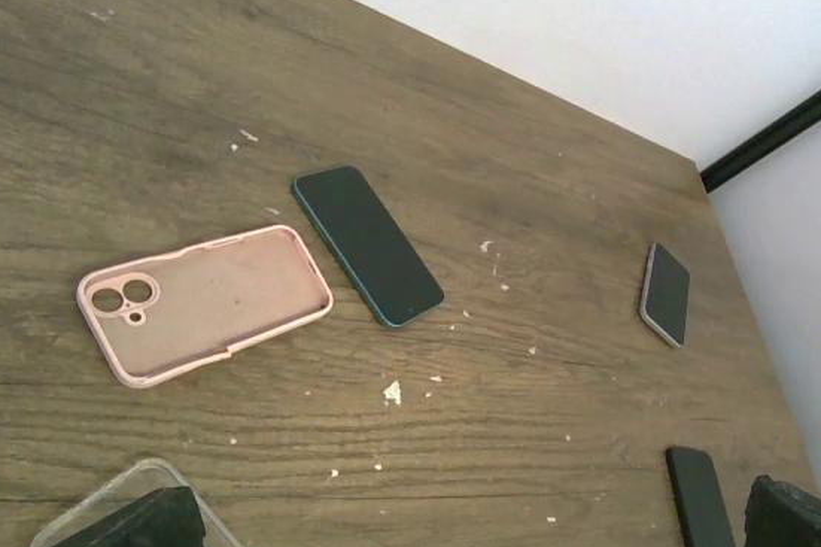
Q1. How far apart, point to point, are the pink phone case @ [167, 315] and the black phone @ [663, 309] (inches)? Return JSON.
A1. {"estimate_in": 21.2}

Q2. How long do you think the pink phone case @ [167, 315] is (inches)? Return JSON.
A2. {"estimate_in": 6.0}

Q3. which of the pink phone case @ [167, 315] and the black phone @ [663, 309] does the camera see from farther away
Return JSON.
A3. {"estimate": "black phone"}

